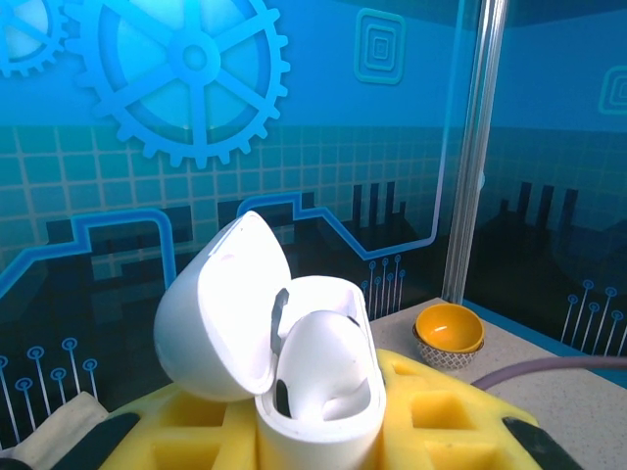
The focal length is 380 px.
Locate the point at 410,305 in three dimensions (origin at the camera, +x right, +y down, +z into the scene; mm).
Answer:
(230, 168, 897)

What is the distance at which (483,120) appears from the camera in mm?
812

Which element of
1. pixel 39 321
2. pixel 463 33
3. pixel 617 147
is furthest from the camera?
pixel 463 33

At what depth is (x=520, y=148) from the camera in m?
0.775

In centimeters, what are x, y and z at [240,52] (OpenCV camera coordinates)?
(-10.3, -25.6, 53.3)

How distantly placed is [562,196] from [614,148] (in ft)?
0.375

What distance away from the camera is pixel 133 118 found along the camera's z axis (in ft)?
1.575

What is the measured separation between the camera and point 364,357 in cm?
6.0

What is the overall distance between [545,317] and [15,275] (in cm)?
91.1

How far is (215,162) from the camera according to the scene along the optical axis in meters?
0.552

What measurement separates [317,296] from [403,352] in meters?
0.655

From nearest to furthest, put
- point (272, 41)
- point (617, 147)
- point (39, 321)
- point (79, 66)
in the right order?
1. point (79, 66)
2. point (39, 321)
3. point (272, 41)
4. point (617, 147)

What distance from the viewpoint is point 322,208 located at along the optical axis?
2.236ft

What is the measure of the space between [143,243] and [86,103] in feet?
0.615

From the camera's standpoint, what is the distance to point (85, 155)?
1.508 feet

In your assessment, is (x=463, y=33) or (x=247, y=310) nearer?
(x=247, y=310)

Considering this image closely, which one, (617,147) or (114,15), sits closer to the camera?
(114,15)

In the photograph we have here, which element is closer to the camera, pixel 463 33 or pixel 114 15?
pixel 114 15

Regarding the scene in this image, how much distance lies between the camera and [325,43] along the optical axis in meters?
0.603

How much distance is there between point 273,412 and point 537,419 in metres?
0.649

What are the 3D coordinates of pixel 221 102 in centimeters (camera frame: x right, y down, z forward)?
(-12.9, -18.6, 53.6)

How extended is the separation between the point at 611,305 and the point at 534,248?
164 millimetres

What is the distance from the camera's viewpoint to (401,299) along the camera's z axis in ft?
2.852
